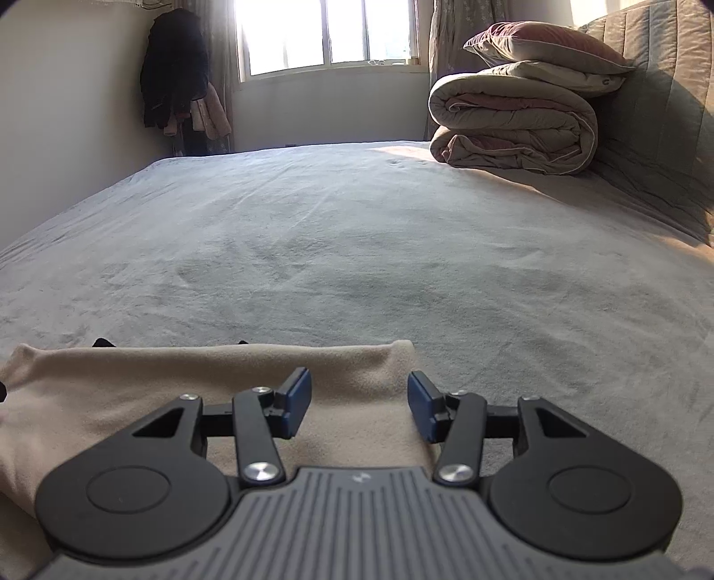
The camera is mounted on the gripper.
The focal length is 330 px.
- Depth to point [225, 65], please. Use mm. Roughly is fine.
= 2000
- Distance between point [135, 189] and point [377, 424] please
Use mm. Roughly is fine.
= 1329
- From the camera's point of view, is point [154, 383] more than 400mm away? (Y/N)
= N
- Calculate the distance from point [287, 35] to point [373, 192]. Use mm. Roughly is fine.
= 2406
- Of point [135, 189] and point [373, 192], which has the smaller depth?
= point [373, 192]
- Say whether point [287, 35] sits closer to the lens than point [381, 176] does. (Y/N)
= N
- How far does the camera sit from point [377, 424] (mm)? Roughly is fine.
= 154
